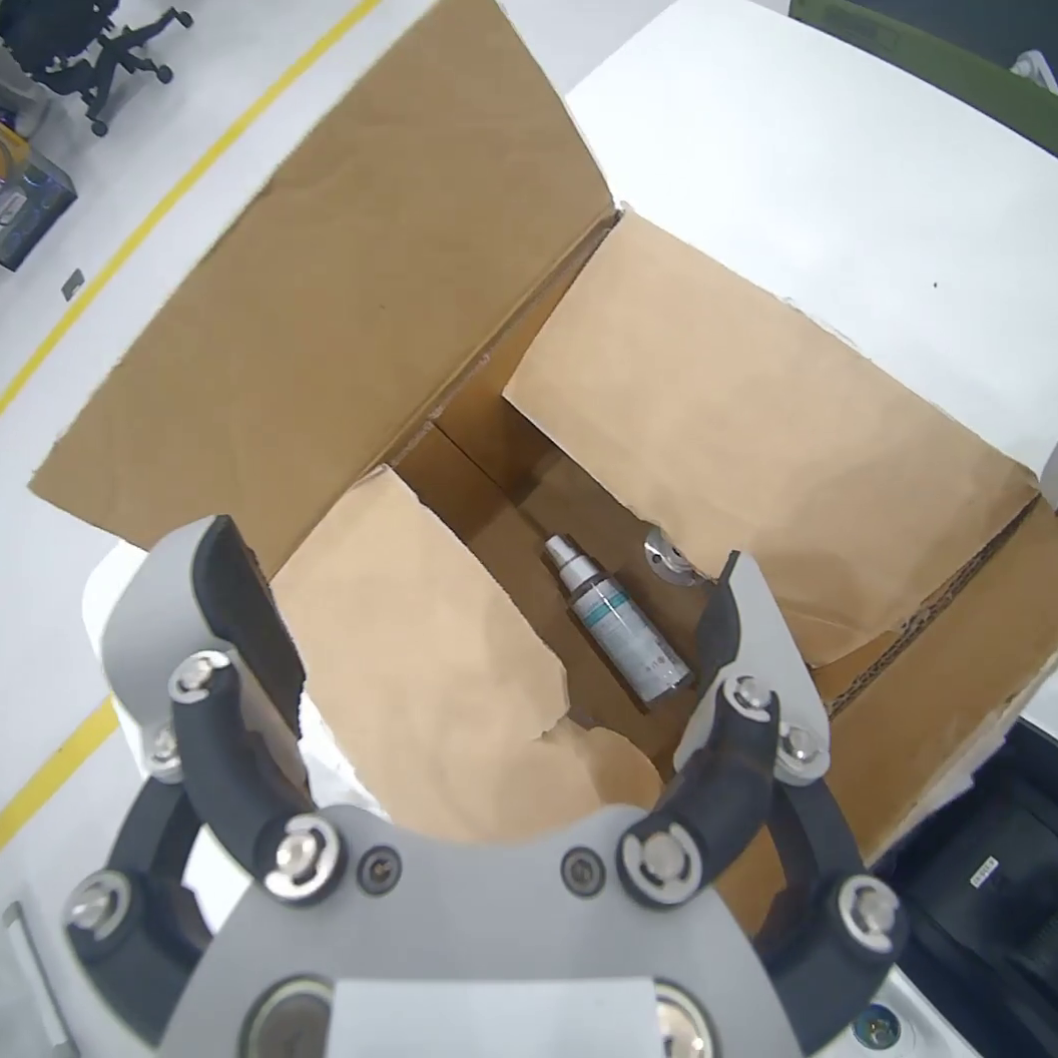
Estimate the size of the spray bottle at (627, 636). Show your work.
True size ≈ 13.7 cm
Edges: (550, 537), (671, 693)
Size in the image = sqrt((671 - 550)^2 + (693 - 537)^2) = 197 px
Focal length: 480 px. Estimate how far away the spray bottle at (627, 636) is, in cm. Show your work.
Depth = focal length * true size / size in the image = 480 * 13.7 / 197 = 33.4 cm
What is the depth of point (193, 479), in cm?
23.0
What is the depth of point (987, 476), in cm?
17.8
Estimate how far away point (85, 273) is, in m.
1.73
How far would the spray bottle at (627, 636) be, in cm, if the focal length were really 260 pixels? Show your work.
Depth = focal length * true size / size in the image = 260 * 13.7 / 197 = 18.1 cm
